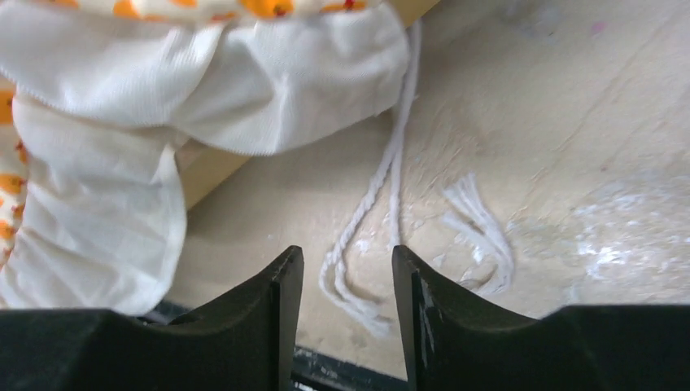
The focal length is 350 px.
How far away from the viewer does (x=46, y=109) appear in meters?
0.159

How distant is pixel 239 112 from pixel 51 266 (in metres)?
0.168

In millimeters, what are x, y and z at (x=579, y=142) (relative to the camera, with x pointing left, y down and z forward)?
(-119, -30, 183)

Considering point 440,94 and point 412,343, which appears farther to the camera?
point 440,94

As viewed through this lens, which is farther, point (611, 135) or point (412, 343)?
point (611, 135)

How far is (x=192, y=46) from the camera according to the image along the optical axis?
0.362 ft

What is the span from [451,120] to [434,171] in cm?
3.2

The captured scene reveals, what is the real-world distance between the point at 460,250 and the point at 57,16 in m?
0.216

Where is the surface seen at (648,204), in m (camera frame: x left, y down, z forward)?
(-0.151, 0.002, 0.177)

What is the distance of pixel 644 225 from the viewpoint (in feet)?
0.590

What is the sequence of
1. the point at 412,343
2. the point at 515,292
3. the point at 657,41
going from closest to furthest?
1. the point at 412,343
2. the point at 657,41
3. the point at 515,292

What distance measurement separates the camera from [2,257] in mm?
199

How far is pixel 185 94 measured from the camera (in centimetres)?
12.0

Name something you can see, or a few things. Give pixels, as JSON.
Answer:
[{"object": "white cord", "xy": [395, 189]}]

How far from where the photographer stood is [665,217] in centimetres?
17.5

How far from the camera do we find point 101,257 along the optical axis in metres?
0.206

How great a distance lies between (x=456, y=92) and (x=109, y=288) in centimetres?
24.7

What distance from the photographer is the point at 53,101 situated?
4.71 inches
